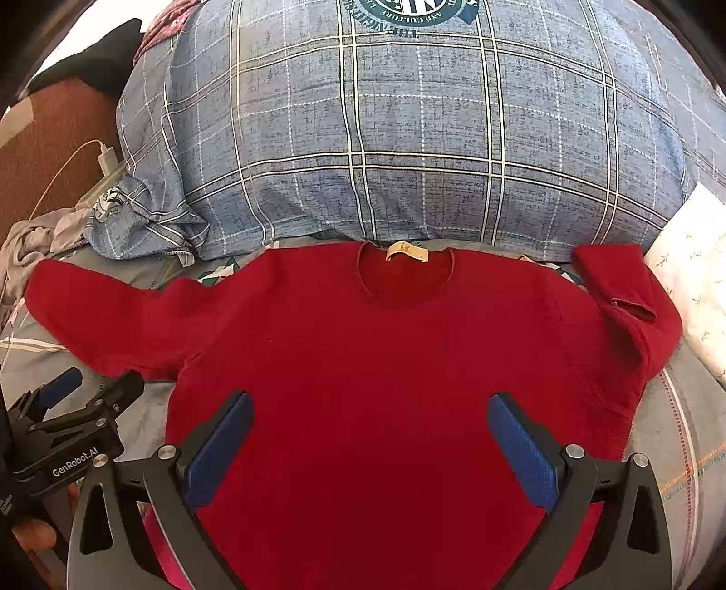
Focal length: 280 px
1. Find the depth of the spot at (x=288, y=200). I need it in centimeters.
30.9 centimeters.
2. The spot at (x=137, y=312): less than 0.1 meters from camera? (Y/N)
N.
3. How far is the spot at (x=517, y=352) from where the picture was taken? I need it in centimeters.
19.1 centimeters.
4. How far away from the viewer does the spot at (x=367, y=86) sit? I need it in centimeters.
22.7 centimeters.
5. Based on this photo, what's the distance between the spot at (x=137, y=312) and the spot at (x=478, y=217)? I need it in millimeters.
410 millimeters.
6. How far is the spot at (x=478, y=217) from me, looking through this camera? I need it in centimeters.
28.8 centimeters.
